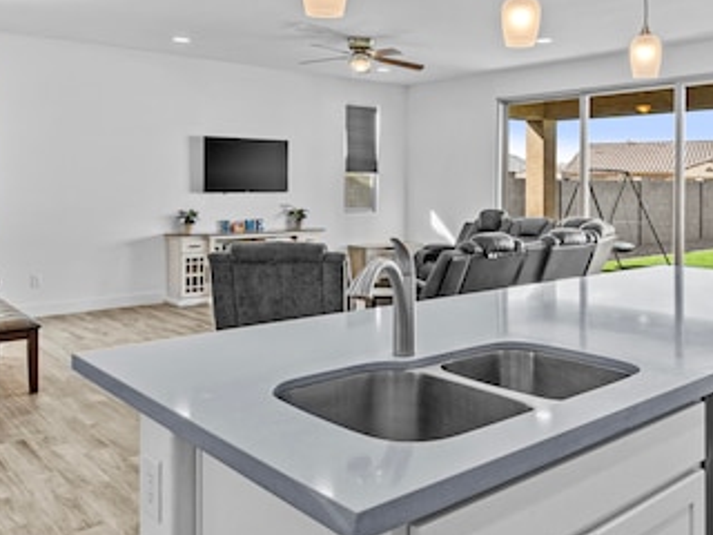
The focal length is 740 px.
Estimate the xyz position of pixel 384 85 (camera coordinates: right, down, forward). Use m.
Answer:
(0.37, -2.38, 9.52)

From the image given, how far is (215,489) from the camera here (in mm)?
1370

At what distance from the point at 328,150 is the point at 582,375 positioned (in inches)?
300

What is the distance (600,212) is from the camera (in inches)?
314

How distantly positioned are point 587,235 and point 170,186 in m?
4.38

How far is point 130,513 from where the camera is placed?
295 cm

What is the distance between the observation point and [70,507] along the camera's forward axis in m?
3.02

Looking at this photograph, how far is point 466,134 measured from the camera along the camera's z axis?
907cm

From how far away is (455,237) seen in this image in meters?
9.12

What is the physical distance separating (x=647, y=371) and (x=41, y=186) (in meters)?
6.65

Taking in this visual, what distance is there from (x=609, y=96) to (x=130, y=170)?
509cm

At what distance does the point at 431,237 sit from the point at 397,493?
8.69 m

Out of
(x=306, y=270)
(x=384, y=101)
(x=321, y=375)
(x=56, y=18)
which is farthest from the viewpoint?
(x=384, y=101)

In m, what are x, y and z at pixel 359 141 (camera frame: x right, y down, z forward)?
(0.05, -1.63, 9.47)

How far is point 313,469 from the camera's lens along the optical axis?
1.09 m

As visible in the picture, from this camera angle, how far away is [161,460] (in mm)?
1453

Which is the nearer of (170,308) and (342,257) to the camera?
(342,257)

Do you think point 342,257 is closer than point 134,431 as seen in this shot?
No

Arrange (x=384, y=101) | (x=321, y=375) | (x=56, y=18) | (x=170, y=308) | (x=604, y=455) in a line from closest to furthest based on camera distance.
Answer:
(x=604, y=455) → (x=321, y=375) → (x=56, y=18) → (x=170, y=308) → (x=384, y=101)

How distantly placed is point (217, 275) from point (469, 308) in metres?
2.85

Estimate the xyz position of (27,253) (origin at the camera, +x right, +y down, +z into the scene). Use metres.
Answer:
(-3.03, -0.15, 7.06)

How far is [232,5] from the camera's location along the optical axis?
5.60m
